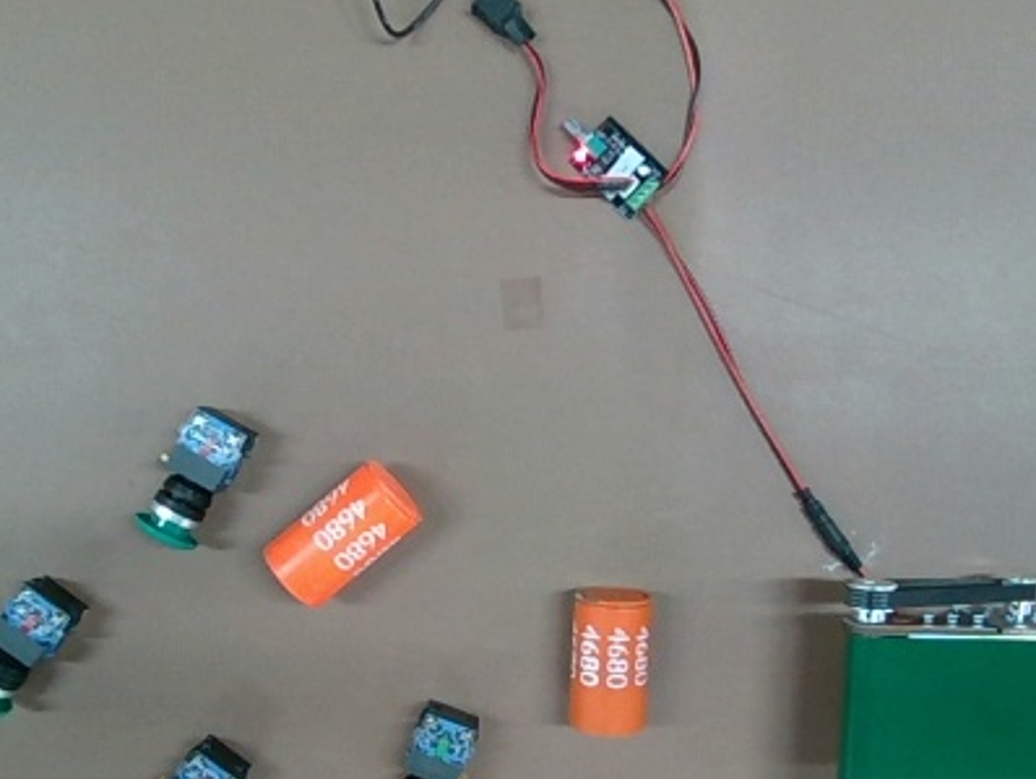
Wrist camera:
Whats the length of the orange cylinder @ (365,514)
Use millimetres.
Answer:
87 millimeters.
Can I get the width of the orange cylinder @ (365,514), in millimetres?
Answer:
47 millimeters.
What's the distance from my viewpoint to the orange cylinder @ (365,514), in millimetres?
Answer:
561 millimeters.
